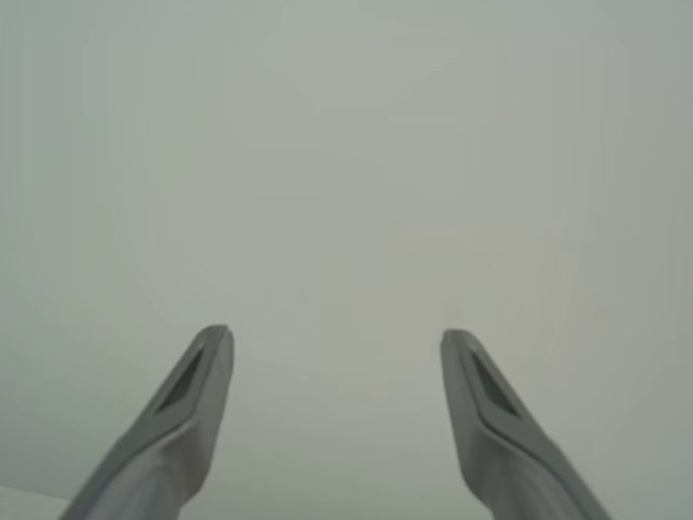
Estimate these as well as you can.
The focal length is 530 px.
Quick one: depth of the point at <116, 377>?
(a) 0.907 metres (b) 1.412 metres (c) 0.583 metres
(c)

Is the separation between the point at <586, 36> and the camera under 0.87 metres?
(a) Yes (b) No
(a)

